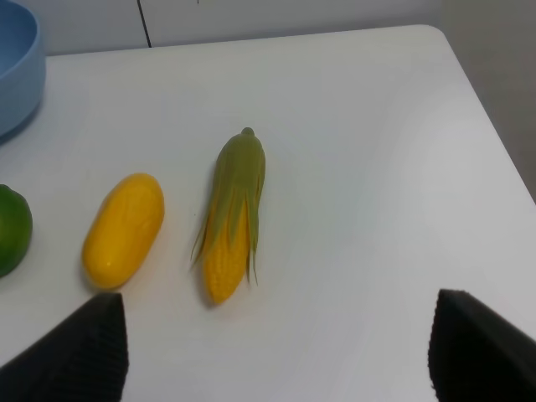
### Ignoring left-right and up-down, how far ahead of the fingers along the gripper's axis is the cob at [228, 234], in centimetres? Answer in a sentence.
Measured along the approach axis, the fingertips are short of the cob at [228, 234] by 28.4 cm.

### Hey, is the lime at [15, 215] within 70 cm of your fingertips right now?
Yes.

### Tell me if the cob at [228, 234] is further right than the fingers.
No.

